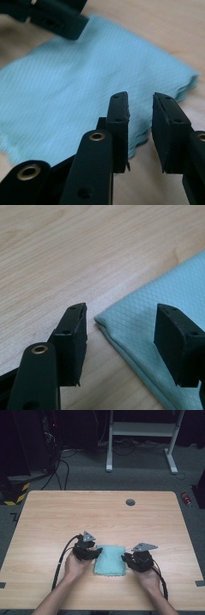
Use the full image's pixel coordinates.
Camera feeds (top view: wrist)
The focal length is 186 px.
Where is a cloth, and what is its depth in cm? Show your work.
Location: (73, 85)
Opposite edges: (2, 150), (167, 53)
Size in pixels = sqrt((167 - 2)^2 + (150 - 53)^2) = 191 px
Real size: about 13.9 cm
Depth = focal length * real size / size in pixels = 186 * 13.9 / 191 = 13.5 cm
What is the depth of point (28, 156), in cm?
12.1
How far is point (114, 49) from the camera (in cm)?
15.5
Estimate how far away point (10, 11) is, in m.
0.12
